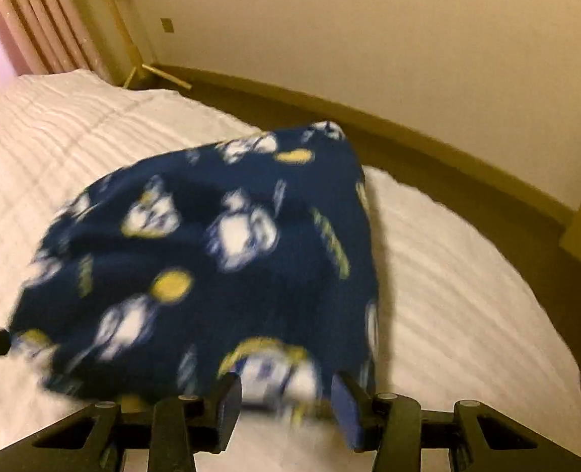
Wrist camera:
Between the spot at pixel (x=471, y=286) and the spot at pixel (x=499, y=233), the more distant from the lens is the spot at pixel (x=499, y=233).
Going straight from the spot at pixel (x=182, y=229) to the spot at pixel (x=471, y=286) covers 0.25 meters.
The 3D distance between the spot at pixel (x=568, y=328) and the spot at pixel (x=128, y=43) comes to 2.21 meters.
The spot at pixel (x=53, y=273) and the spot at pixel (x=212, y=15) are 1.51 meters apart.
